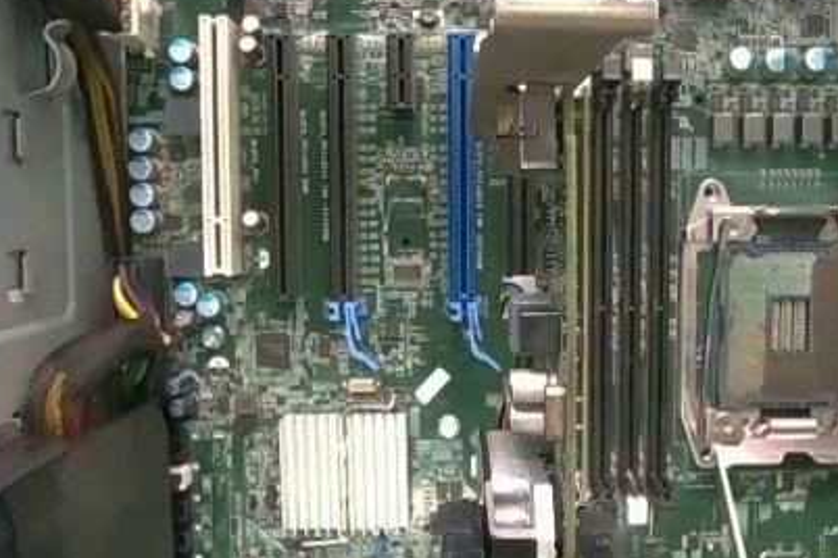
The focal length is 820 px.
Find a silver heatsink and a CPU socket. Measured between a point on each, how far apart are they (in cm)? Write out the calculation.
Silver heatsink: at (344, 467), depth ≈ 28.8 cm
CPU socket: at (793, 319), depth ≈ 29.2 cm
Difference in the image plane ≈ 16.7 cm
Depth difference = 29.2 - 28.8 = 0.4 cm
Straight-line distance = sqrt(difference in the image plane^2 + depth difference^2) = sqrt(16.7^2 + 0.4^2) = 16.7 cm
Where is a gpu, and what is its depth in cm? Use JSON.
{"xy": [547, 521], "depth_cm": 13.5}
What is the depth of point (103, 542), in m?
0.22
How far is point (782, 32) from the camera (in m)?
0.29
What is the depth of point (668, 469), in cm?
29.4
